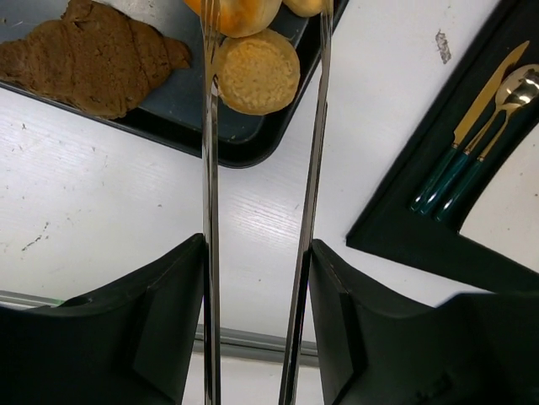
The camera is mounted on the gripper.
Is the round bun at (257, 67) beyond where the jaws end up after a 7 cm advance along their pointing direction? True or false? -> true
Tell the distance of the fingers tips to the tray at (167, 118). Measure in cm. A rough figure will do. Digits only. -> 18
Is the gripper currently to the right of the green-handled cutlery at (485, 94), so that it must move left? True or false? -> false
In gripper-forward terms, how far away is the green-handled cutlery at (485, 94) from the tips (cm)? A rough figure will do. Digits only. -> 22
